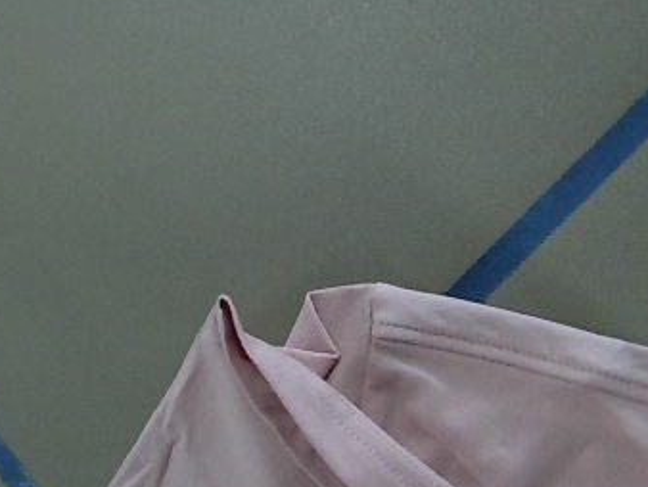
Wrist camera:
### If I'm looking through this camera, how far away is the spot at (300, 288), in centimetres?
Approx. 29.0cm.

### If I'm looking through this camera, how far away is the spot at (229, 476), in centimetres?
Approx. 28.7cm.

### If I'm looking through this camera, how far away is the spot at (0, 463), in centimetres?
Approx. 31.0cm.

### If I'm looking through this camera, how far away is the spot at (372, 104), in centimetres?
Approx. 29.0cm.

